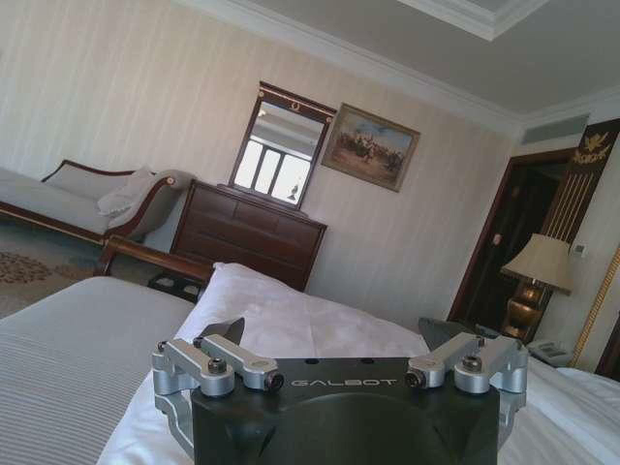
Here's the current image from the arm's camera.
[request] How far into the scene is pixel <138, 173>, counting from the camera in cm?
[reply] 322
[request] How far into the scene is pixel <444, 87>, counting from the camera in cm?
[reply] 358
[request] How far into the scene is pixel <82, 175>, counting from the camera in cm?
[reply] 326
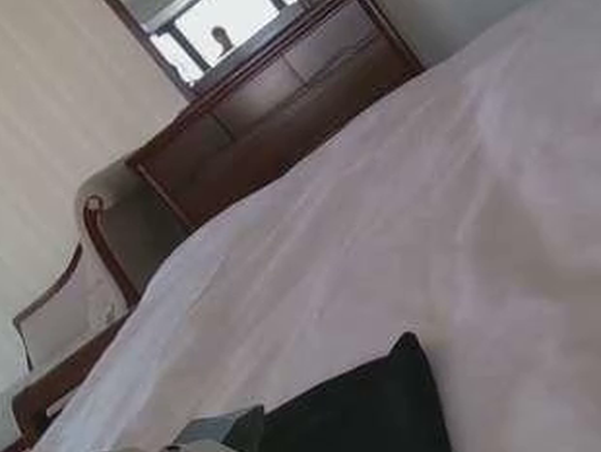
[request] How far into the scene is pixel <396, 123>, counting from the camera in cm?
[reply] 103
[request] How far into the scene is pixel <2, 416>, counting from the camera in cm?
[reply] 330
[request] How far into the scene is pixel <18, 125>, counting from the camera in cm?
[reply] 364
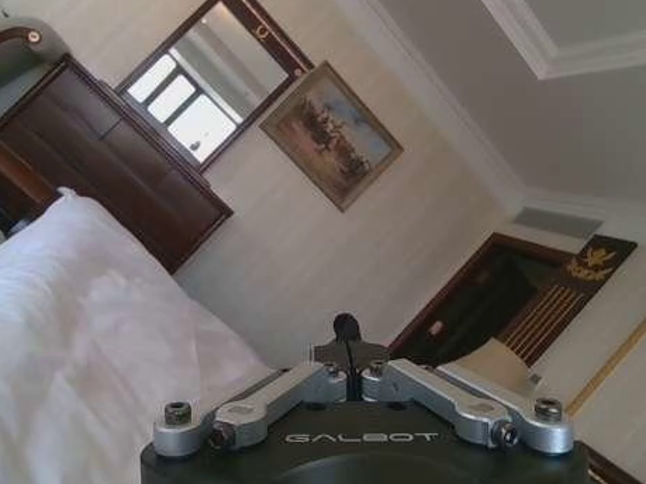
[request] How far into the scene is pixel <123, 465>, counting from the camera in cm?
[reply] 52
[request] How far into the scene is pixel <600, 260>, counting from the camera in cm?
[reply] 309
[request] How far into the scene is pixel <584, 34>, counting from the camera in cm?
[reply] 261
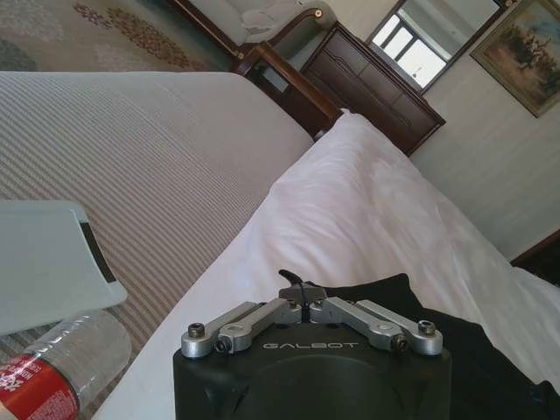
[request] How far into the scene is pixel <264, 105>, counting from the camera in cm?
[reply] 128
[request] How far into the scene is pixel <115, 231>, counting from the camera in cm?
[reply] 43
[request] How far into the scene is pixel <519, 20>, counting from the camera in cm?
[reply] 272
